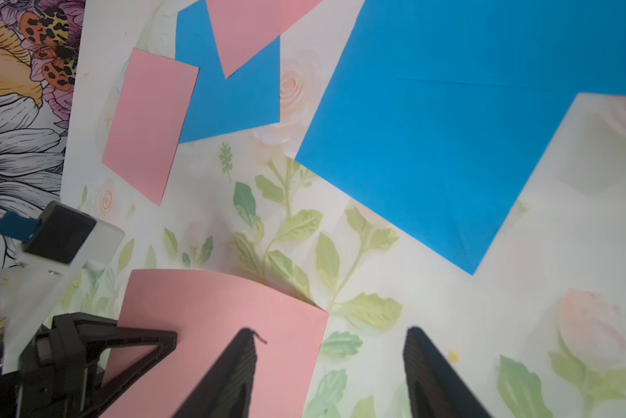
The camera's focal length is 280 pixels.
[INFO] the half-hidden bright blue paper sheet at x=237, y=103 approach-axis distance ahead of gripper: 11 inches
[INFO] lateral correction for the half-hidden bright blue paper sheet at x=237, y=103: left
